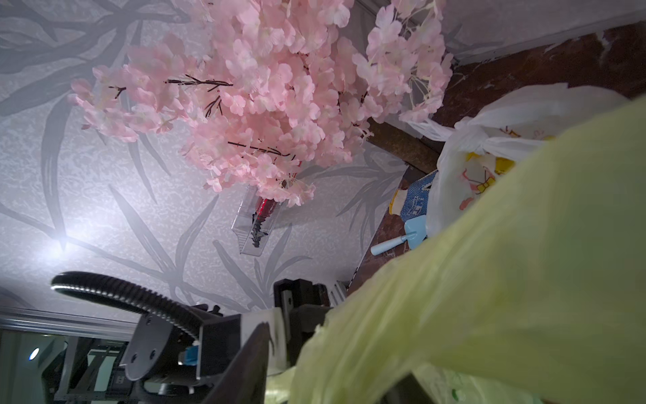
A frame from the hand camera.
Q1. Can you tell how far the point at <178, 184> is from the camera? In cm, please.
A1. approximately 59.1 centimeters

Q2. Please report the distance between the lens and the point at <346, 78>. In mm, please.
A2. approximately 361 millimeters

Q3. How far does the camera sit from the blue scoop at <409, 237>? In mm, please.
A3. approximately 573 millimeters

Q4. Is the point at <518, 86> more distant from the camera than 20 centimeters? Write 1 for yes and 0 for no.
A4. 1

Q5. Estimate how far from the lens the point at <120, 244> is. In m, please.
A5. approximately 0.600 meters

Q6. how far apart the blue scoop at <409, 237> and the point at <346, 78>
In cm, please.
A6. approximately 38.9 centimeters

